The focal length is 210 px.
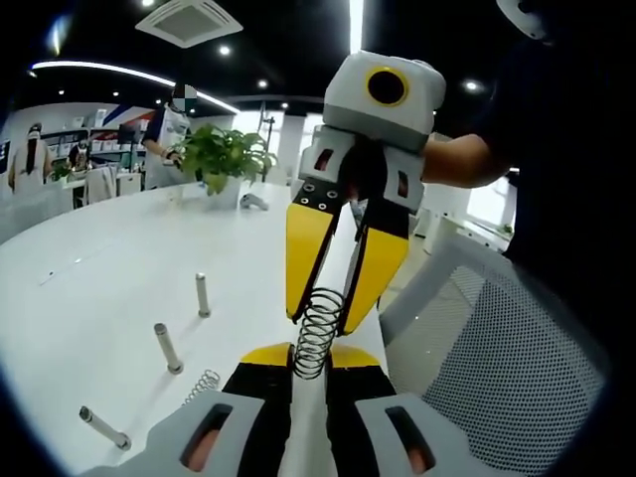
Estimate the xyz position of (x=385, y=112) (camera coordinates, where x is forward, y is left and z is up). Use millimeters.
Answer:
(110, -45, 86)

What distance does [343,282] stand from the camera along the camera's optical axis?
37.5 cm

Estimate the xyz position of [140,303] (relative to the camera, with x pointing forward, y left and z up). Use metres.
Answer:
(0.205, 0.237, -0.079)

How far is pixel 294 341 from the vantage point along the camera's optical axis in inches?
8.89

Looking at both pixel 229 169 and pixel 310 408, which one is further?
pixel 229 169

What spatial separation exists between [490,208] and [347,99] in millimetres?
4427

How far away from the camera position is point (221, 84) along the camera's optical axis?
10.877 ft

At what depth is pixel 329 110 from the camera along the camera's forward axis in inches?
4.85

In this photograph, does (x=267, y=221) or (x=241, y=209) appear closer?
(x=267, y=221)

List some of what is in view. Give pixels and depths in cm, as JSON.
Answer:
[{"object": "white pot", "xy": [227, 192], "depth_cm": 71.8}, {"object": "green plant", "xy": [224, 153], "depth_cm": 65.4}]

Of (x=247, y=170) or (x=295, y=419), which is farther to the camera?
(x=247, y=170)

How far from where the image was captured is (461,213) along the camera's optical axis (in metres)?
3.625

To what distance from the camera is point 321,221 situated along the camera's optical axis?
0.294ft

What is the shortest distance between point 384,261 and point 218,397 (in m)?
0.083

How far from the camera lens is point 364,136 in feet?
0.433

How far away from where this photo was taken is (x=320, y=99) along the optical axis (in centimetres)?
389.8

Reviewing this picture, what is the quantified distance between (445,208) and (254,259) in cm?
466.1

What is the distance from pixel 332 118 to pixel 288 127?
5.242 m
